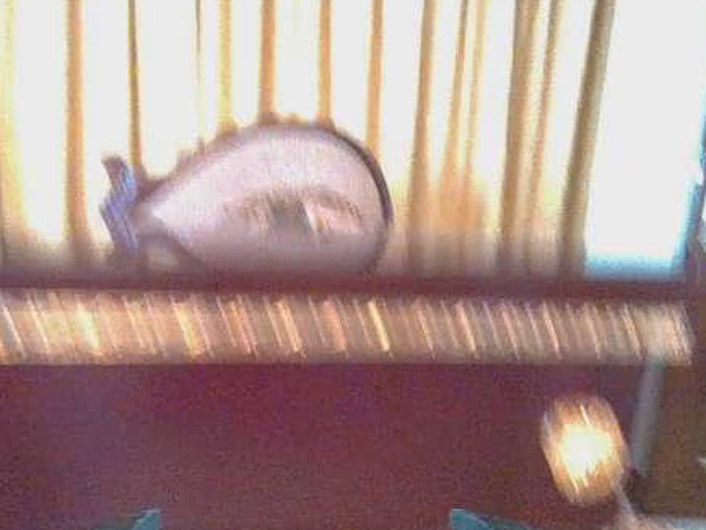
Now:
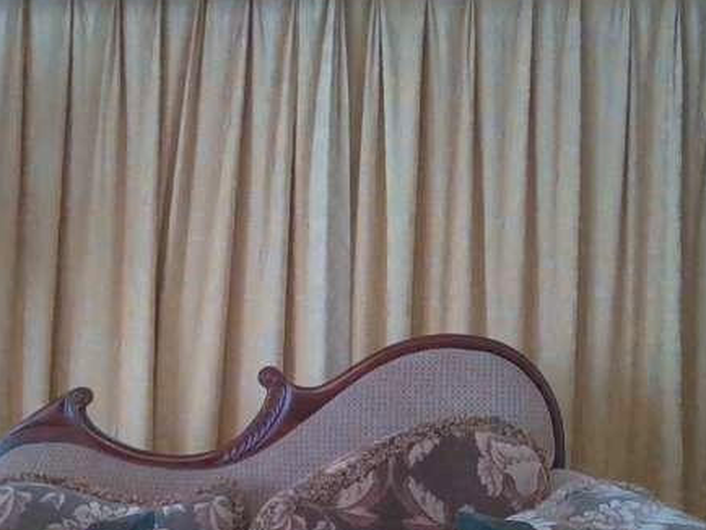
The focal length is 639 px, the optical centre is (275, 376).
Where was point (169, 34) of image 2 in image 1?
out of view
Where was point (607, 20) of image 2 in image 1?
out of view
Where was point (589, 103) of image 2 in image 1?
out of view
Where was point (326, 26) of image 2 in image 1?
out of view
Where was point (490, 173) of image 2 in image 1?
out of view
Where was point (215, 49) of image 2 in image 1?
out of view
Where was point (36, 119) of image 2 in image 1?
out of view
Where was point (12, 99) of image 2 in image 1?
out of view
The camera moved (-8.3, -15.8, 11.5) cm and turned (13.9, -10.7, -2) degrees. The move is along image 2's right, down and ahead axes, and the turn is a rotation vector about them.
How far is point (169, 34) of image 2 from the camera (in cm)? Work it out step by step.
Match in image 1: out of view, so can't triangulate
Depth: about 234.1 cm
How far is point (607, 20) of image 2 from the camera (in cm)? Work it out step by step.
Match in image 1: out of view, so can't triangulate
Depth: about 225.2 cm
